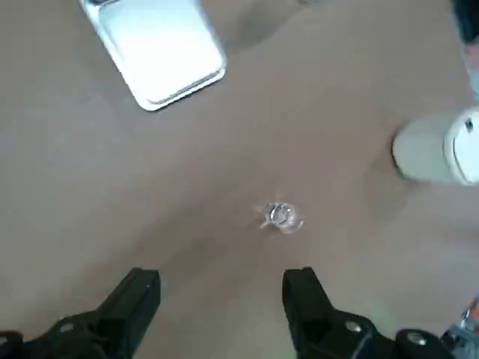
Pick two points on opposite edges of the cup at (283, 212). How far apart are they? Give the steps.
Physical size ~ 5.5 cm
Opposite edges: (279, 230), (286, 202)
Size in the image = sqrt((286 - 279)**2 + (230 - 202)**2) = 29 px
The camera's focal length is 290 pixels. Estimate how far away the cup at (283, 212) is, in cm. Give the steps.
Depth = focal length * physical size / size in the image = 290 * 5.5 / 29 = 55.0 cm
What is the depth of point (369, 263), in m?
0.651
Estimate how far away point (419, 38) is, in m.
0.647
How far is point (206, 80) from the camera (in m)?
0.456
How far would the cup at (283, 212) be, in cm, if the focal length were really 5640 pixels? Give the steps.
Depth = focal length * physical size / size in the image = 5640 * 5.5 / 29 = 1069.7 cm
